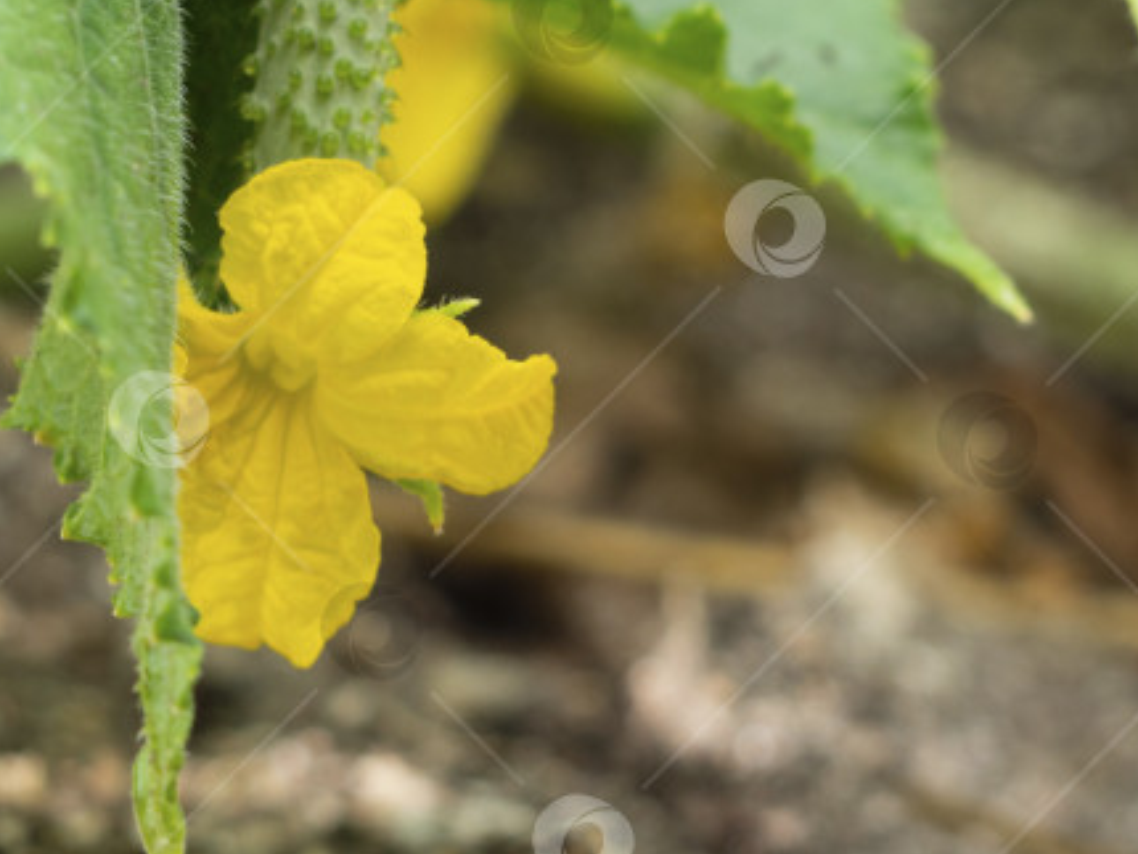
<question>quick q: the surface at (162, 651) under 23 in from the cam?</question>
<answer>Yes</answer>
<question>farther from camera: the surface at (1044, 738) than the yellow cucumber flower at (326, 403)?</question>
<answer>Yes</answer>
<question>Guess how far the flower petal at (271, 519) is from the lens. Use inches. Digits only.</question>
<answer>9.9</answer>
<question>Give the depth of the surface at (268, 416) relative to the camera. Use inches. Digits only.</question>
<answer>10.1</answer>
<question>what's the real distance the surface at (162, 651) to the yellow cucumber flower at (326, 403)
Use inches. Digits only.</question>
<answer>1.3</answer>
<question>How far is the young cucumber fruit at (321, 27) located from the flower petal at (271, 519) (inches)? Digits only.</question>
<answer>1.8</answer>
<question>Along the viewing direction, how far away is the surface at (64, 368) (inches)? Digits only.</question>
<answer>9.7</answer>
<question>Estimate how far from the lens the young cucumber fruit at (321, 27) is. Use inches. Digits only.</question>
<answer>10.4</answer>
